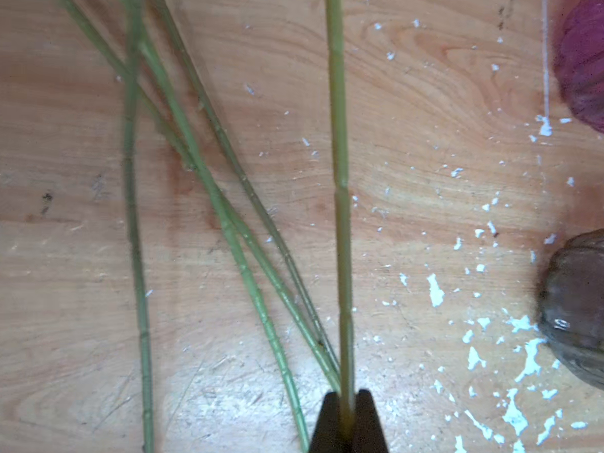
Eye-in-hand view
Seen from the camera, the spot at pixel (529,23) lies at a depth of 0.22 m.
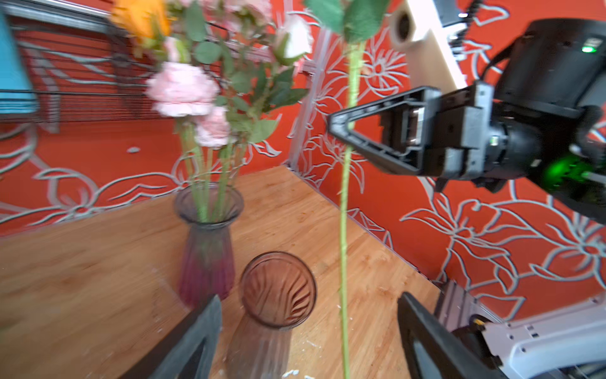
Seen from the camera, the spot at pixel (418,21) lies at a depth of 0.19 m.
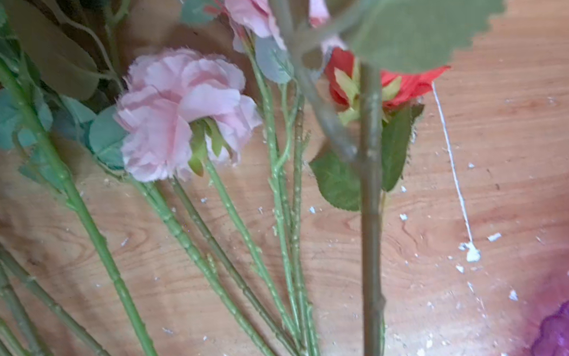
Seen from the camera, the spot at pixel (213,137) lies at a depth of 0.22 m.
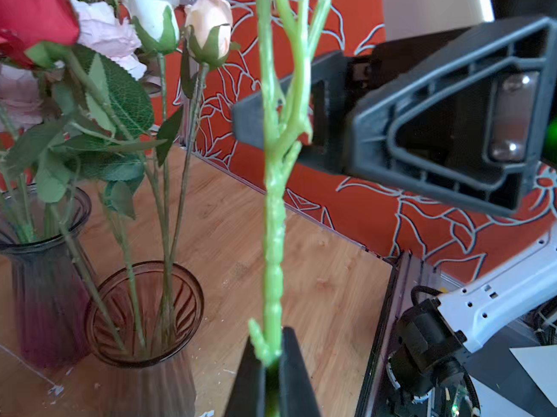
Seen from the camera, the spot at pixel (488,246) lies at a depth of 0.66 m.
